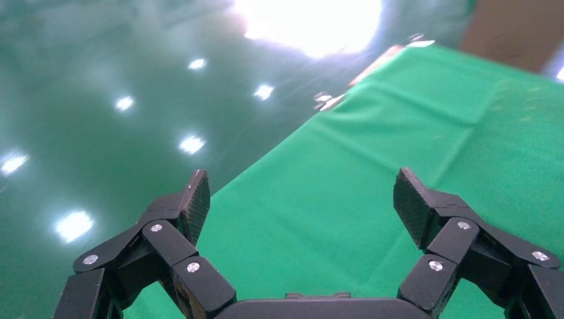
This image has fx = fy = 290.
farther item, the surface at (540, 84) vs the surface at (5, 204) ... surface at (540, 84)
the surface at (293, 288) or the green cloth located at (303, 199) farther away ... green cloth located at (303, 199)
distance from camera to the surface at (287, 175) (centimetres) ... 60.0
